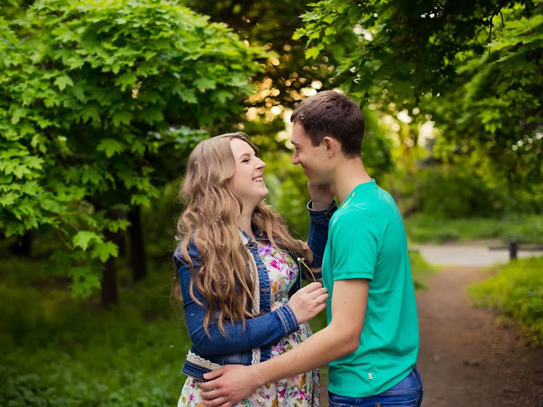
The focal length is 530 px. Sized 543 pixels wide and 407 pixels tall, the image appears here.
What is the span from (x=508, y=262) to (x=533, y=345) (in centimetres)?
662

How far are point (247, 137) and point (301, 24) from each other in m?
3.74

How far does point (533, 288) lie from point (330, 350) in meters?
7.38

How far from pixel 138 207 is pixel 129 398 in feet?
15.8

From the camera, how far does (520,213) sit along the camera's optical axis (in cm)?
2193

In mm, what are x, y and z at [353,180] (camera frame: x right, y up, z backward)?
(333, 92, -2148)

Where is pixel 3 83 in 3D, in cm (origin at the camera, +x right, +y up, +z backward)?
(-213, 95, -413)

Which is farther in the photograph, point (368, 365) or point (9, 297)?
point (9, 297)

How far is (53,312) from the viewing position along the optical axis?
8273 millimetres

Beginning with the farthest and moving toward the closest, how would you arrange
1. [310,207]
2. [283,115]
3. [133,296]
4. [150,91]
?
1. [133,296]
2. [283,115]
3. [150,91]
4. [310,207]

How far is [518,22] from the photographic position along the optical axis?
2.86 meters

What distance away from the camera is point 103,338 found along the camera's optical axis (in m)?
7.15

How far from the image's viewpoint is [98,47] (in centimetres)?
426

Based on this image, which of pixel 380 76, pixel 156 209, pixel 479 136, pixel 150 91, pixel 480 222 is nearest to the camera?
pixel 380 76

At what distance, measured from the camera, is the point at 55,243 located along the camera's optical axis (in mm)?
13857

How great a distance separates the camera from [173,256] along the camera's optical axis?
221cm

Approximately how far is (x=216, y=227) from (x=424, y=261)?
12173 millimetres

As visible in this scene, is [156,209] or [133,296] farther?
[156,209]

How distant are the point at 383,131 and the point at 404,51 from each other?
23.6ft

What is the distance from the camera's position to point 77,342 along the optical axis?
284 inches

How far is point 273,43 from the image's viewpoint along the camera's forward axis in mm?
6546

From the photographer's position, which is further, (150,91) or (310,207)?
(150,91)

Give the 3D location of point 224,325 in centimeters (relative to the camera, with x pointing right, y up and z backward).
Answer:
(-19, -50, -213)
